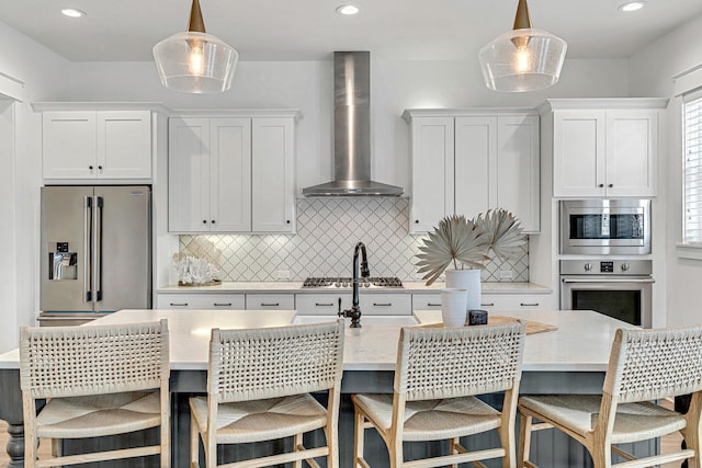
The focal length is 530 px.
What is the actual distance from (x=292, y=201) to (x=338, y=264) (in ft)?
2.46

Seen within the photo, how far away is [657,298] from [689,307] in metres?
0.28

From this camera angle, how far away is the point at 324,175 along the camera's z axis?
4.78 meters

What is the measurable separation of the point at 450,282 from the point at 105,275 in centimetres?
287

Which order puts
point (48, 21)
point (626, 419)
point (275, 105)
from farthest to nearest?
point (275, 105) > point (48, 21) > point (626, 419)

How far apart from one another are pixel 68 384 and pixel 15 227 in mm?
2762

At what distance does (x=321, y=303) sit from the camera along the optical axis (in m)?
4.17

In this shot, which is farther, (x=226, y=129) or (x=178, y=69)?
(x=226, y=129)

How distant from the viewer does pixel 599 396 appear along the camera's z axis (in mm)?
2125

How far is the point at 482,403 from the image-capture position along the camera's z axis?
78.7 inches

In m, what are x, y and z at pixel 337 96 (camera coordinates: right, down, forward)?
(-0.12, -1.18, 4.59)

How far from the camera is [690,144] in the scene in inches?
152

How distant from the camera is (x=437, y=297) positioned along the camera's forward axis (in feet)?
13.7

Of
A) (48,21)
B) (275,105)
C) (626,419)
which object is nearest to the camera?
(626,419)

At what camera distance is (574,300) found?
163 inches

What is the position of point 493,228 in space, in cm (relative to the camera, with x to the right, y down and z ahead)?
(62, -2, 231)

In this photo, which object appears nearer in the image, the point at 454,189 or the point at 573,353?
the point at 573,353

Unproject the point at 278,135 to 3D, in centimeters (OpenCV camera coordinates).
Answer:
(-60, -82, 441)

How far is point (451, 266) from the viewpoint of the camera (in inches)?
172

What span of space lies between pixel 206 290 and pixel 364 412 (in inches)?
100

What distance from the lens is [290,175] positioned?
14.5 feet

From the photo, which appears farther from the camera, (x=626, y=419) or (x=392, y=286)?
(x=392, y=286)

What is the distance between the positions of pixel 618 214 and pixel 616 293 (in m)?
0.61
